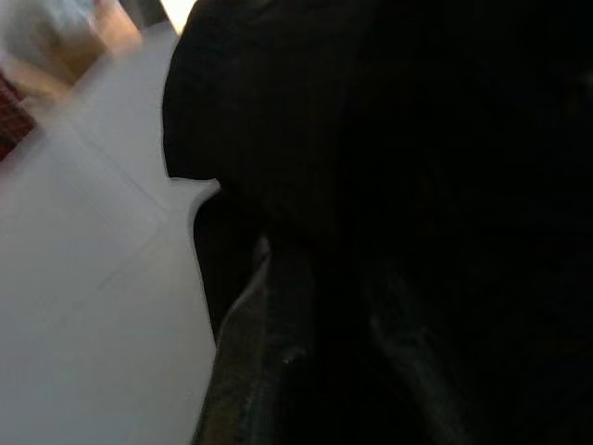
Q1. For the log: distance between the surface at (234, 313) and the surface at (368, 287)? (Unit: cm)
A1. 2.2

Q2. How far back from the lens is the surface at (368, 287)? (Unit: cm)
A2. 6.2

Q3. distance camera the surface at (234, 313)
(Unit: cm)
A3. 6.1

